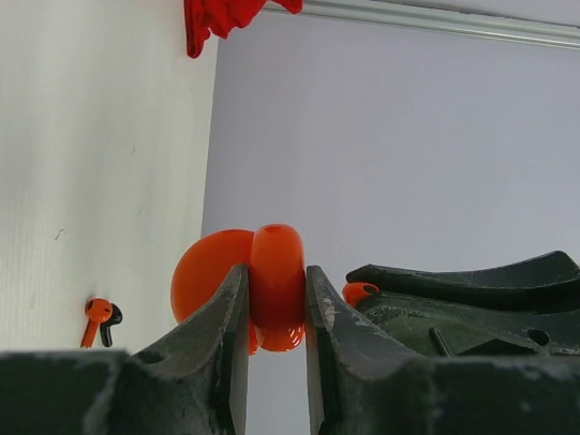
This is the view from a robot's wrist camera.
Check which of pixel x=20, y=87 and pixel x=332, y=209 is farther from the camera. pixel x=332, y=209
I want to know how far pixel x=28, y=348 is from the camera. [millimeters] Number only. 198
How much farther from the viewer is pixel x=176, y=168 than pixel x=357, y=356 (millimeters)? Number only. 409
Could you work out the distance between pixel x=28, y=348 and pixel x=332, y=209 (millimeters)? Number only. 635
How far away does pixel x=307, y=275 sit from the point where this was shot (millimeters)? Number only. 129
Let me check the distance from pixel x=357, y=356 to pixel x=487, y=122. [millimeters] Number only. 828
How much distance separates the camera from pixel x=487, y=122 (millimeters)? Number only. 789
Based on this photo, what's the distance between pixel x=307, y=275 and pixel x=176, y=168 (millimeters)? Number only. 385
